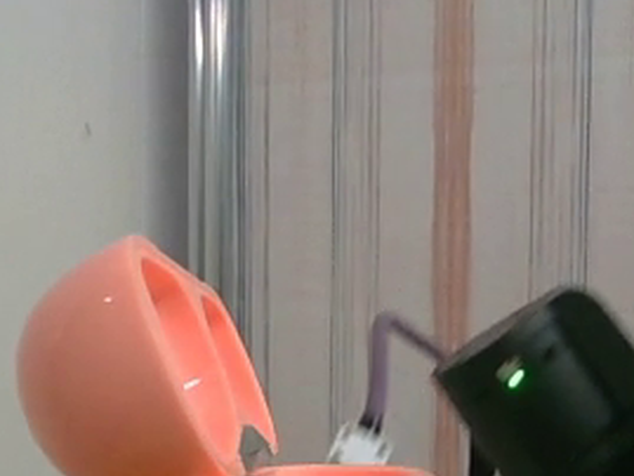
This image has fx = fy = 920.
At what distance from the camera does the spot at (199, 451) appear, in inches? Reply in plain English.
Relative to the camera, the spot at (199, 451) sits at a depth of 2.8 in.
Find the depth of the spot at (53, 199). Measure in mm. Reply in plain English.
The range from the camera to the spot at (53, 199) is 837 mm.
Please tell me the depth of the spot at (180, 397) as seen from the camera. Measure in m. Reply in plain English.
The camera is separated from the spot at (180, 397) by 0.069 m.
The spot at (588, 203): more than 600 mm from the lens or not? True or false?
True.
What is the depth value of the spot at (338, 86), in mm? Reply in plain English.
The estimated depth of the spot at (338, 86) from the camera is 892 mm.
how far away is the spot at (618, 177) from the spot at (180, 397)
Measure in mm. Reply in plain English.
The real-world distance between the spot at (180, 397) and the spot at (618, 177) is approximately 744 mm.
